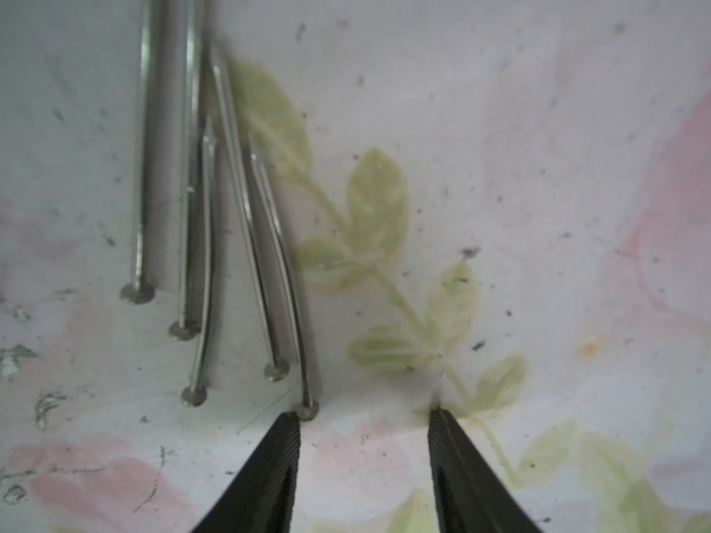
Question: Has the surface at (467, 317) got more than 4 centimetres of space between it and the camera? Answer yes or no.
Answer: Yes.

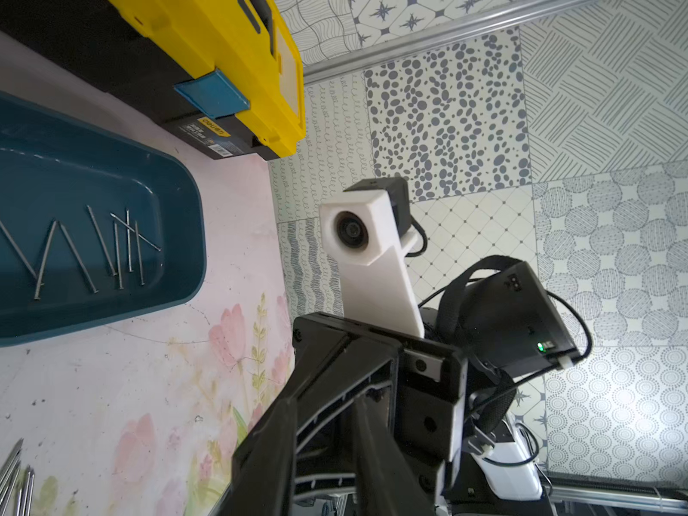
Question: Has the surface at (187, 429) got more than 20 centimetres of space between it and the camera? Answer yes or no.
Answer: Yes.

